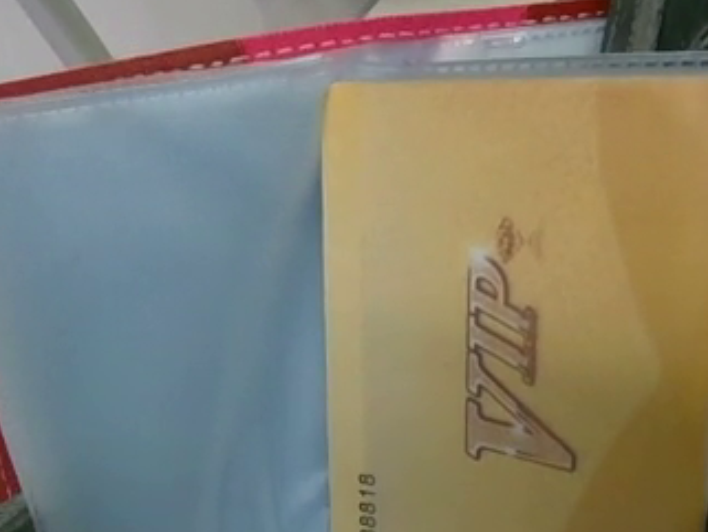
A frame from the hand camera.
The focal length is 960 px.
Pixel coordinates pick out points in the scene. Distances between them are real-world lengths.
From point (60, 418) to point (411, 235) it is 2 in.
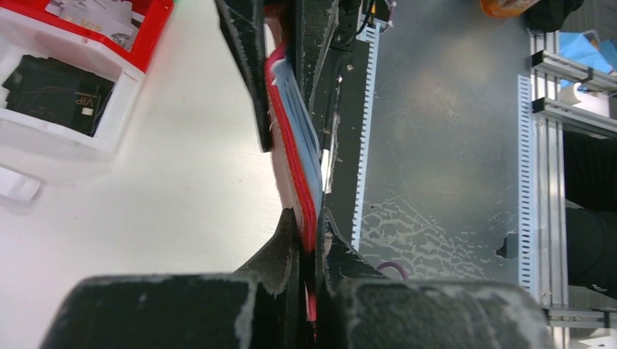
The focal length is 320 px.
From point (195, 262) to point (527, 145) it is 27 in.
